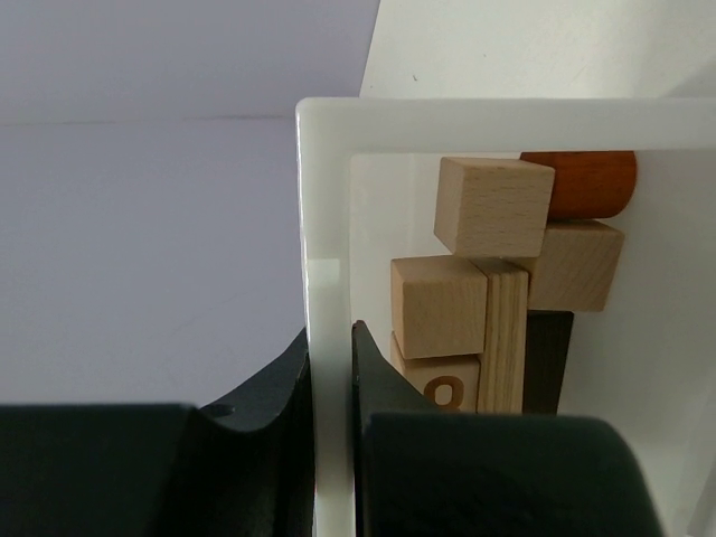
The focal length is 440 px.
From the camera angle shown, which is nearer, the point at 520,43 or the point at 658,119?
the point at 658,119

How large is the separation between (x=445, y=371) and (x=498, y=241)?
0.053 metres

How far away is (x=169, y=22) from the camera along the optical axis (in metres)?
0.523

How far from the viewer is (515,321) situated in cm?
16.3

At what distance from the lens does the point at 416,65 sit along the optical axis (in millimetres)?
419

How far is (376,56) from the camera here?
1.854 ft

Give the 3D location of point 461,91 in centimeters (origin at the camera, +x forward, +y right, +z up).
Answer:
(31.9, 7.7, 13.2)

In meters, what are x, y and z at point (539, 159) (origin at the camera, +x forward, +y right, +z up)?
(0.152, 0.064, 0.039)

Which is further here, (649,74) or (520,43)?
(520,43)

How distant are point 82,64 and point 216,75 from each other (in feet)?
0.560

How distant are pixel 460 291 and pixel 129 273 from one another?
0.606 meters

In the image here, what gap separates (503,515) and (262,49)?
0.643 m

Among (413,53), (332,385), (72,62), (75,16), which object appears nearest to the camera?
(332,385)

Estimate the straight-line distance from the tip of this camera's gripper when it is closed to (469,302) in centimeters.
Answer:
4.8

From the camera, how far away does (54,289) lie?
61.6 cm

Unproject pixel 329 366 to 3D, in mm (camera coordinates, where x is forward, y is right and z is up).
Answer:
(101, -6, -22)

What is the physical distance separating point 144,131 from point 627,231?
2.377 feet

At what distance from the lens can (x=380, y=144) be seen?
0.090 m

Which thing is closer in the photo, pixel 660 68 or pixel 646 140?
pixel 646 140

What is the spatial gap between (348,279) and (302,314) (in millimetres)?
557

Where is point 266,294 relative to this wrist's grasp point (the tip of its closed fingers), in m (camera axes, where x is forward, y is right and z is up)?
(0.500, -0.127, -0.017)

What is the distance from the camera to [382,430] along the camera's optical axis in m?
0.033

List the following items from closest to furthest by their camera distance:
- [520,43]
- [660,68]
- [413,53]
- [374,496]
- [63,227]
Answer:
[374,496] < [660,68] < [520,43] < [413,53] < [63,227]

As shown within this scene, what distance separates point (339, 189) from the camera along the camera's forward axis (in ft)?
0.303

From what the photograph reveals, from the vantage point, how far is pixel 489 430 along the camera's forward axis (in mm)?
33

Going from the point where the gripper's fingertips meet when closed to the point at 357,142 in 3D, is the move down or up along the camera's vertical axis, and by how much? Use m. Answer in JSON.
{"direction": "up", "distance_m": 0.044}

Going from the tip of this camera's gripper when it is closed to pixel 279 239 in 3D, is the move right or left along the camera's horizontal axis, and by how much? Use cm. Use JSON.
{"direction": "left", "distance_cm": 11.3}
